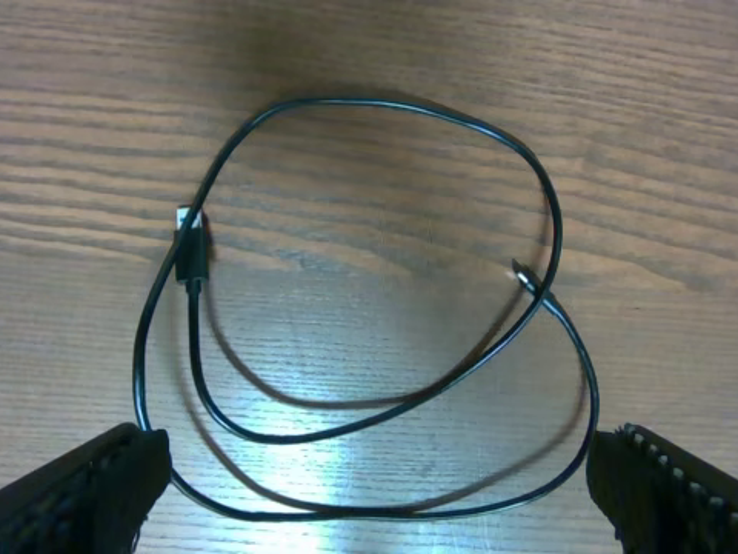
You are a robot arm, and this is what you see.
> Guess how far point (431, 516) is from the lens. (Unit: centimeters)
Depth: 28.4 centimeters.
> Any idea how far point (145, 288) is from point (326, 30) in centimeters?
I'd say 16.3 centimeters.
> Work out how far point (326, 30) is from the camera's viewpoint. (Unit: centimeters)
About 25.6 centimeters.
